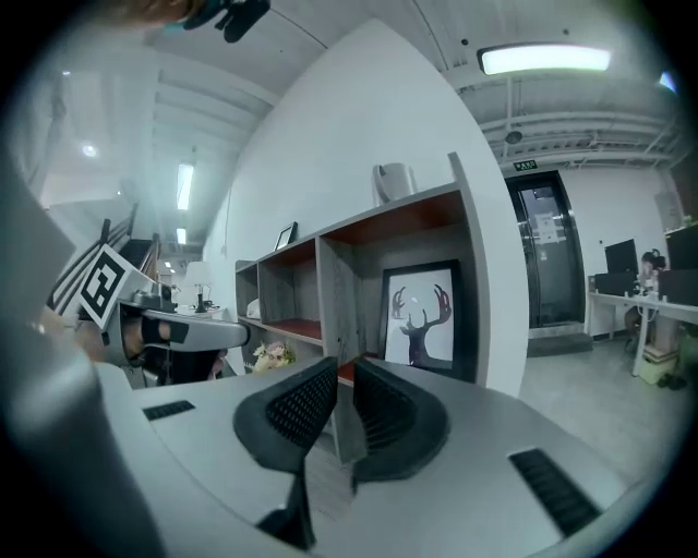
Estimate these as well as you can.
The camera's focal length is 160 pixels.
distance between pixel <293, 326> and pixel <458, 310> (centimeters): 40.6
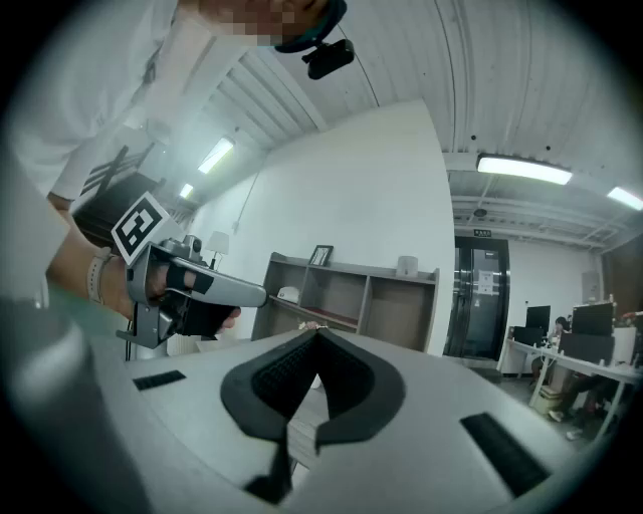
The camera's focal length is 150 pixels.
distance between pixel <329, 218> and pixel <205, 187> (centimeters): 310.6
